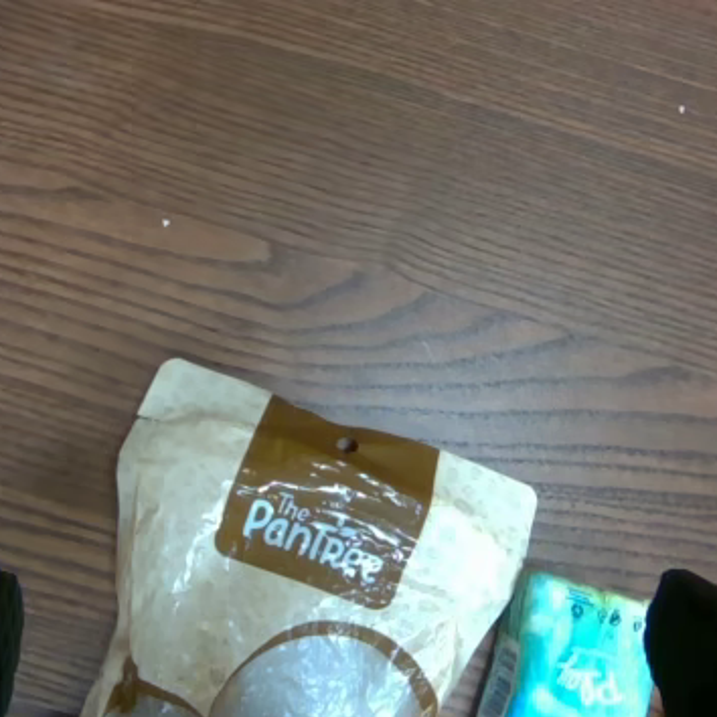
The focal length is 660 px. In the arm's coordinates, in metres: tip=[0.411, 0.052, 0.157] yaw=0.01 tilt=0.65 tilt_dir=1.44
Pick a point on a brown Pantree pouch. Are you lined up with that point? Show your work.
Brown Pantree pouch: at (323, 543)
Where the gripper would land if it went straight down: (284, 534)
Gap right in the image ~ 0.014 m
Gap up in the image ~ -0.003 m
Image right, in the arm's axes = (cos(yaw), sin(yaw)) = (cos(0.01), sin(0.01)) = (1.000, 0.010)
Image up, in the arm's axes = (-sin(yaw), cos(yaw)) = (-0.010, 1.000)
Move = gap right * image right + gap up * image up = 0.014 * (1.000, 0.010) + (-0.003) * (-0.010, 1.000) = (0.014, -0.003) m
New position = tip + move = (0.411, 0.052) + (0.014, -0.003) = (0.425, 0.049) m
Distance to move = sqrt(0.014**2 + (-0.003)**2) = 0.014 m
Lined up (within 0.02 m)? 0.014 < 0.02, so yes
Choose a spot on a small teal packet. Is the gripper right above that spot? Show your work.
Small teal packet: at (572, 681)
Where the gripper would land if it went straight down: (284, 534)
Gap right in the image ~ 0.101 m
Gap up in the image ~ -0.051 m
Image right, in the arm's axes = (cos(yaw), sin(yaw)) = (cos(0.01), sin(0.01)) = (1.000, 0.010)
Image up, in the arm's axes = (-sin(yaw), cos(yaw)) = (-0.010, 1.000)
Move = gap right * image right + gap up * image up = 0.101 * (1.000, 0.010) + (-0.051) * (-0.010, 1.000) = (0.102, -0.050) m
New position = tip + move = (0.411, 0.052) + (0.102, -0.050) = (0.513, 0.002) m
Distance to move = sqrt(0.102**2 + (-0.050)**2) = 0.114 m
Lined up (within 0.02 m)? 0.114 >= 0.02, so no
